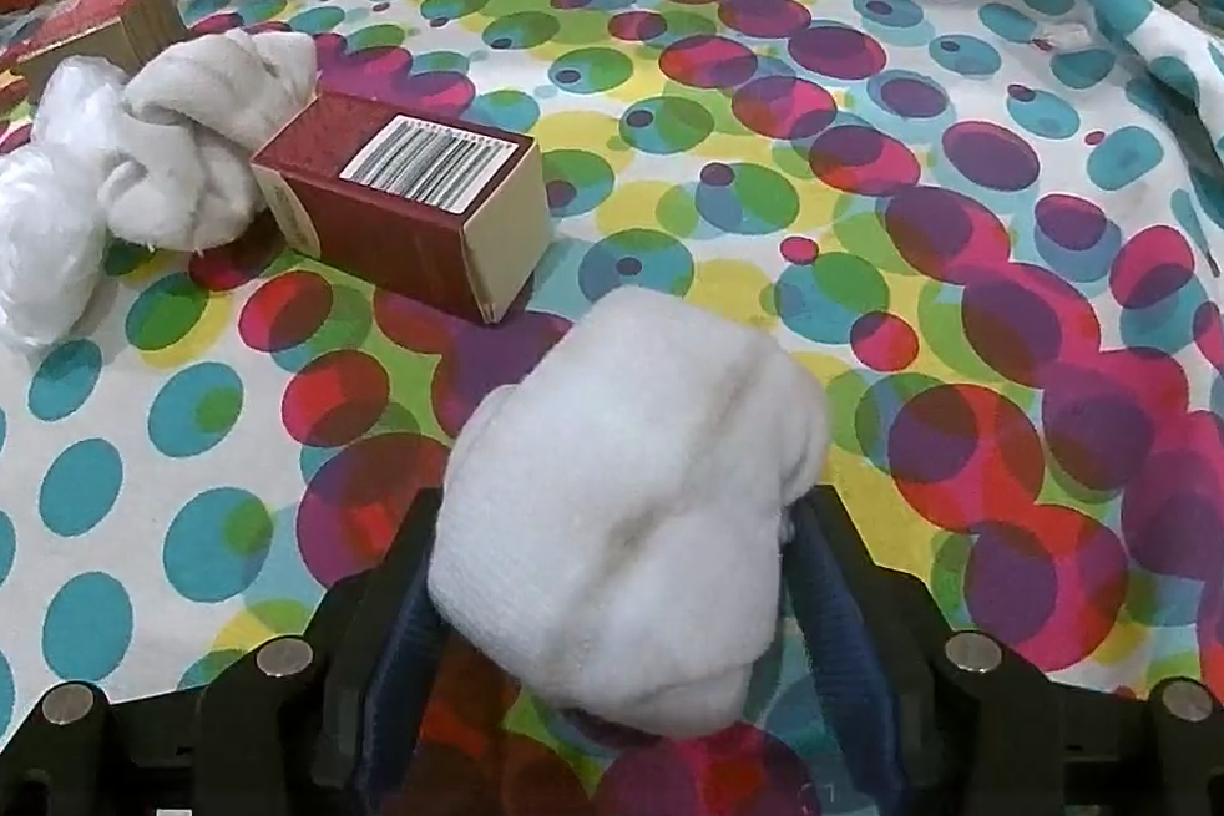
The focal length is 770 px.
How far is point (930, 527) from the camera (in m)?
0.124
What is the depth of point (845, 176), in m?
0.181
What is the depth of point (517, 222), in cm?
15.2
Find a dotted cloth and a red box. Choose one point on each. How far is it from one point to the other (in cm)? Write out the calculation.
Dotted cloth: pixel (1123, 414), depth ≈ 12.9 cm
Red box: pixel (424, 206), depth ≈ 13.9 cm
Difference across the image ≈ 14.3 cm
Depth difference = 13.9 - 12.9 = 1.0 cm
Total distance = √(difference across the image² + depth difference²) = √(14.3² + 1.0²) = 14.3 cm
